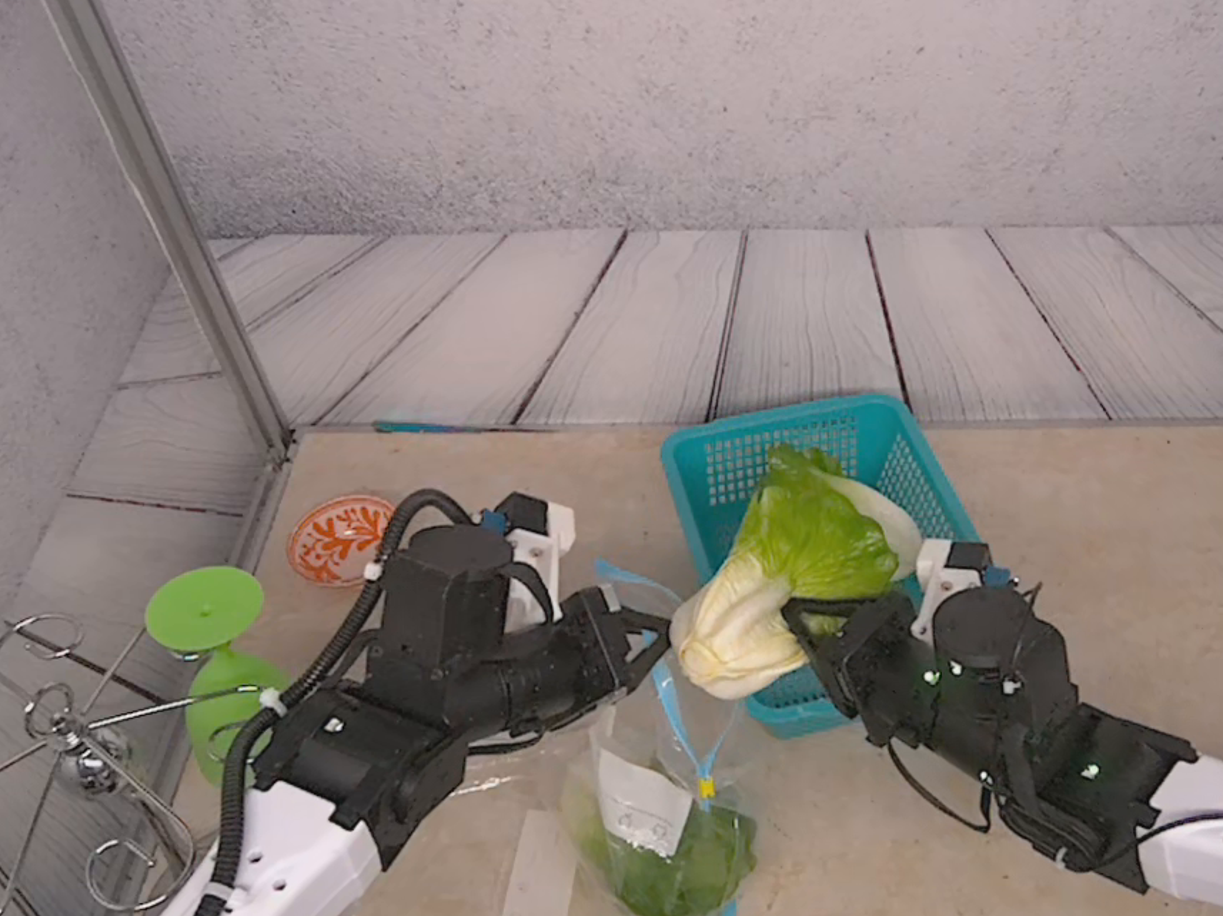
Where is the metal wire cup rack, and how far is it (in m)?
(77, 726), 0.646 m
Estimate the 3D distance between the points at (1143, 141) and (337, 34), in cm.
73.4
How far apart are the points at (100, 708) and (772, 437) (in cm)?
66.0
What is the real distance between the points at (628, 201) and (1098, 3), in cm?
45.6
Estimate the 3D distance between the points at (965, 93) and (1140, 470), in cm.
48.6
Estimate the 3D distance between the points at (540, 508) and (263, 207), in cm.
56.1
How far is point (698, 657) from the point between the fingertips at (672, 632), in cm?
4.0
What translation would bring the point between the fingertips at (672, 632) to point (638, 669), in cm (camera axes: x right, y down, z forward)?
-1.9, 1.7, -5.5
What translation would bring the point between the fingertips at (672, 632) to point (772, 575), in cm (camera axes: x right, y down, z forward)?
7.0, -3.8, 1.8
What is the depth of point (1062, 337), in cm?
118.6
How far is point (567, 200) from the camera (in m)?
1.059
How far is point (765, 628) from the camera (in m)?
0.734
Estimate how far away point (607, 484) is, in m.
1.192
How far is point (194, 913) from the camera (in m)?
0.456
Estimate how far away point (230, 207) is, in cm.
105.4
